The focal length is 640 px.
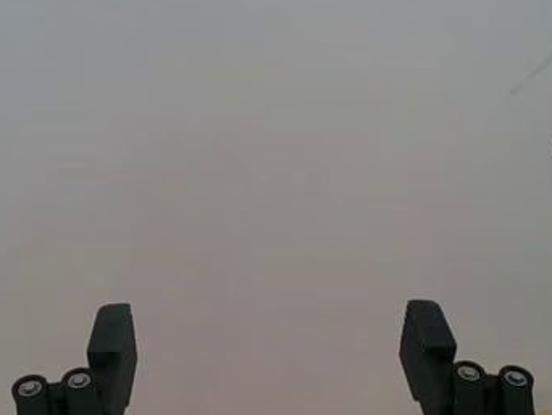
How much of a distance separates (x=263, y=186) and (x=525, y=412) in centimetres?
30.2

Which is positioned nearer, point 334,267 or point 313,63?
point 313,63

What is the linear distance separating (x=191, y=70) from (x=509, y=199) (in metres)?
0.311

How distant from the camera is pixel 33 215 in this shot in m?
0.357

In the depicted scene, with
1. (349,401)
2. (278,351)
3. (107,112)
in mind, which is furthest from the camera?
(349,401)

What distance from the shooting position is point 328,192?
1.496 feet

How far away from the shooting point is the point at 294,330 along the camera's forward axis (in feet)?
1.543

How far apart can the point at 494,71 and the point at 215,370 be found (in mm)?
312

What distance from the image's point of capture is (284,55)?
413 millimetres

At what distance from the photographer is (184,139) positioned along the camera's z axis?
0.392 meters

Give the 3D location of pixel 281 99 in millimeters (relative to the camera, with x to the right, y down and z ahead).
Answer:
(3, -69, 419)

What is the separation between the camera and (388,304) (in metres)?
0.512

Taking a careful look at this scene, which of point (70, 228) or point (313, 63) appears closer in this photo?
point (70, 228)

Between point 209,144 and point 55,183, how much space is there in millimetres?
96

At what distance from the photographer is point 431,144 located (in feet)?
1.621

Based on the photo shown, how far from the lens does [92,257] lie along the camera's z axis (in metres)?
0.380

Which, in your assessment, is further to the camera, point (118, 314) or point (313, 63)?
point (313, 63)

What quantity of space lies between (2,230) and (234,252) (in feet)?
0.485

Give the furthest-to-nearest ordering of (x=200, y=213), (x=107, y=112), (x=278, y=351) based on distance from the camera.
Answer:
(x=278, y=351)
(x=200, y=213)
(x=107, y=112)

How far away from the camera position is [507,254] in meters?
0.570

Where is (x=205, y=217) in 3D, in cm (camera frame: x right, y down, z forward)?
(-4.5, 0.7, 41.2)

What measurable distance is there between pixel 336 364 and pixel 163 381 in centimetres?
14.5

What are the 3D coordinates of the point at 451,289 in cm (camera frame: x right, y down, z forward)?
(15.0, 7.1, 54.6)
